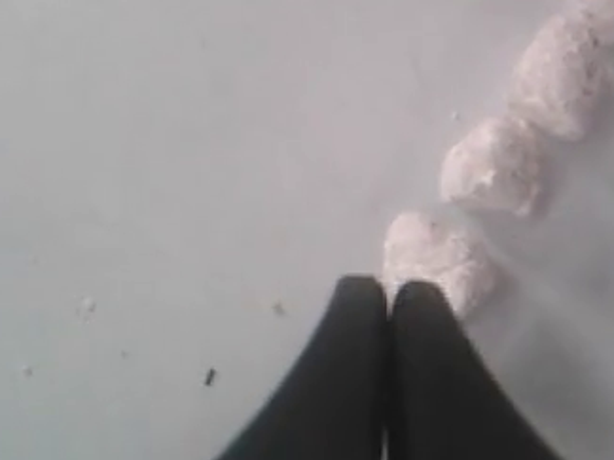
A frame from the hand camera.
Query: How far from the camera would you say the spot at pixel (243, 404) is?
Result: Around 17.3 centimetres
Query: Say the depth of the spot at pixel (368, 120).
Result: Around 16.9 centimetres
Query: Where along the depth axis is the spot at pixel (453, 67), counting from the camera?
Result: Around 16.6 centimetres
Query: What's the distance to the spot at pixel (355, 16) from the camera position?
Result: Around 16.8 centimetres
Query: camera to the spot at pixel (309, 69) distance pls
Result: Around 17.0 centimetres
